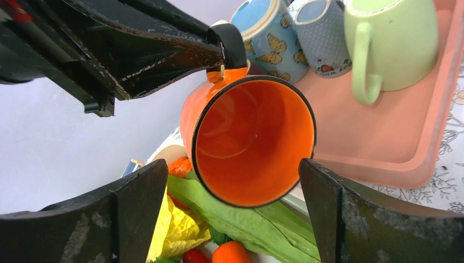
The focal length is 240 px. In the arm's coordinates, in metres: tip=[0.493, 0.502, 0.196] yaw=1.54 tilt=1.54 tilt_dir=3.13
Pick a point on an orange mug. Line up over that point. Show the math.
Orange mug: pixel (247, 123)
Spot straight below the gripper: (264, 186)
Error right in the image ≈ -0.007 m
Error up in the image ≈ 0.059 m
Image right, in the arm's axes = (cos(yaw), sin(yaw)) = (cos(1.54), sin(1.54)) = (0.031, 1.000)
Image up, in the arm's axes = (-sin(yaw), cos(yaw)) = (-1.000, 0.031)
Move = error right · image right + error up · image up = -0.007 · (0.031, 1.000) + 0.059 · (-1.000, 0.031) = (-0.059, -0.005) m
Goal = tip + move = (0.493, 0.502) + (-0.059, -0.005) = (0.434, 0.497) m
Length of the move = √((-0.059)² + (-0.005)²) = 0.059 m
Lined up to begin with (within 0.02 m)? 0.059 ≥ 0.02, so no
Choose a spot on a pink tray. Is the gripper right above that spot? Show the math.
Pink tray: pixel (379, 139)
Spot straight below the gripper: (264, 186)
Error right in the image ≈ 0.087 m
Error up in the image ≈ 0.074 m
Image right, in the arm's axes = (cos(yaw), sin(yaw)) = (cos(1.54), sin(1.54)) = (0.031, 1.000)
Image up, in the arm's axes = (-sin(yaw), cos(yaw)) = (-1.000, 0.031)
Move = error right · image right + error up · image up = 0.087 · (0.031, 1.000) + 0.074 · (-1.000, 0.031) = (-0.071, 0.089) m
Goal = tip + move = (0.493, 0.502) + (-0.071, 0.089) = (0.422, 0.591) m
Length of the move = √((-0.071)² + 0.089²) = 0.114 m
Lined up (within 0.02 m)? 0.114 ≥ 0.02, so no
